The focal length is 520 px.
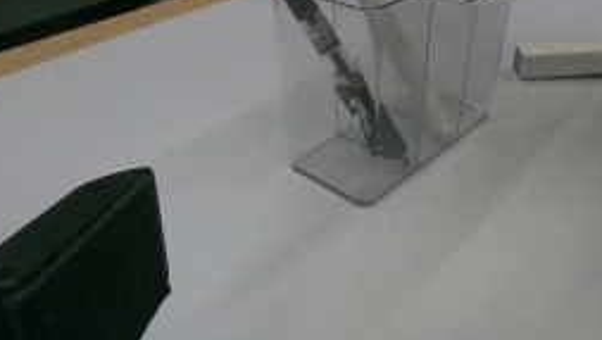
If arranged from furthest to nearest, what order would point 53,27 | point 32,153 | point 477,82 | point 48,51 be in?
1. point 53,27
2. point 48,51
3. point 32,153
4. point 477,82

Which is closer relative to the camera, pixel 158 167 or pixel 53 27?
pixel 158 167

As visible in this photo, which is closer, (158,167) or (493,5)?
(493,5)

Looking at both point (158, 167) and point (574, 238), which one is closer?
point (574, 238)

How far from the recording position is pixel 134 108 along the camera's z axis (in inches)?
14.39

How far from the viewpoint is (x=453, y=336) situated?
19.8 cm

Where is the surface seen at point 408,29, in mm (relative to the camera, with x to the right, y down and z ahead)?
(47, -60, 225)

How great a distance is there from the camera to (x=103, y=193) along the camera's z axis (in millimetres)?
87

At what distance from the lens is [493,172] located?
0.926 ft

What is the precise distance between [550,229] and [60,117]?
1.019ft

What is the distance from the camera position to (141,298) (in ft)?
0.279

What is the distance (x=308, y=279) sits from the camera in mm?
230

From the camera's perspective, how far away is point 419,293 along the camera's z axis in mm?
217

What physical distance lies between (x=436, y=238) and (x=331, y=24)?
0.359 feet

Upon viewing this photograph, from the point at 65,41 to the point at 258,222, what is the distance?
35.3 centimetres

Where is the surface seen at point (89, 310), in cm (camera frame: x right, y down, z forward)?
(-2.9, 2.0, 7.4)

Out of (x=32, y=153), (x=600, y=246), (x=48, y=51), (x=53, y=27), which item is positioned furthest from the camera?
(x=53, y=27)

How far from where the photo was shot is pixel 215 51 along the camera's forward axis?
43.5 centimetres

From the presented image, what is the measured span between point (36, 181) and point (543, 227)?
0.275 meters

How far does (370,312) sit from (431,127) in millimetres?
114

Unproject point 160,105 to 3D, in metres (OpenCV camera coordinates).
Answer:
(-0.094, -0.043, 0.368)

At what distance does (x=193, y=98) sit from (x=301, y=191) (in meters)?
0.133

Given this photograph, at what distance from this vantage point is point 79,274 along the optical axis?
0.073 meters
